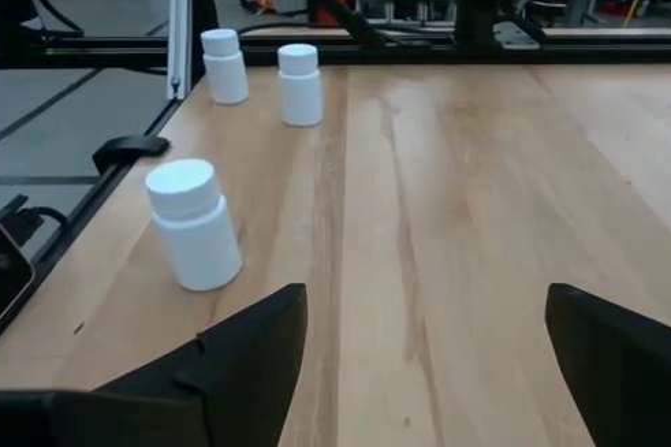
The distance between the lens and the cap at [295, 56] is 40.6 cm.
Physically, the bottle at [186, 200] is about 7.7 cm in length.
